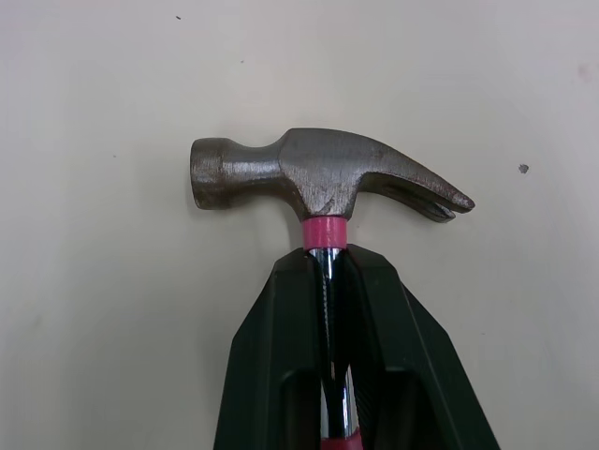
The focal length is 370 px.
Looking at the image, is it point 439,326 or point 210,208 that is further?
point 210,208

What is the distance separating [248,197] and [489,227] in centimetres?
7.6

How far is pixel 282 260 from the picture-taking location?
9.4cm

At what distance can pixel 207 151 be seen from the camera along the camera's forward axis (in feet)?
0.316

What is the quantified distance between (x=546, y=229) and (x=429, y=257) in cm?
3.9

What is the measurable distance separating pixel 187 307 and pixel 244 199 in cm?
3.6

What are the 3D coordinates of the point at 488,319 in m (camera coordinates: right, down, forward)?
(0.057, 0.029, 0.108)

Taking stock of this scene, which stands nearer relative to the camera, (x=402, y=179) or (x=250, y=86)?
(x=402, y=179)

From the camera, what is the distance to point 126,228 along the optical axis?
115 mm

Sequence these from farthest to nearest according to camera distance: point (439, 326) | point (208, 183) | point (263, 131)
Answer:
point (263, 131)
point (208, 183)
point (439, 326)

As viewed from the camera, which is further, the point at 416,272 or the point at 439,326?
the point at 416,272

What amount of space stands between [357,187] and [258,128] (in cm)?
4.4

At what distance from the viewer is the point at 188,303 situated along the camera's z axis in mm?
107

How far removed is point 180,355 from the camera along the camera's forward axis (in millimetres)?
102

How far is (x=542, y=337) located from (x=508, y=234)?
0.031m

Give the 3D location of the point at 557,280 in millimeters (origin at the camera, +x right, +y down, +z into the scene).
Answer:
(79, 18, 111)

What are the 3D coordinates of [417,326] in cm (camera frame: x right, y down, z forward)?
(2.1, 1.8, 6.5)

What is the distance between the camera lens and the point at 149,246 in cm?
11.3

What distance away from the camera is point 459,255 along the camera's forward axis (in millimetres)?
114

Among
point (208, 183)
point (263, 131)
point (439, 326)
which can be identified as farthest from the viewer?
point (263, 131)

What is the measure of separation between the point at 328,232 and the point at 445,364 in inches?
1.68

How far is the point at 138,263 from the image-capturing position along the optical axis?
0.366 feet

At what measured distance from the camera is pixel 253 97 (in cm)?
12.5
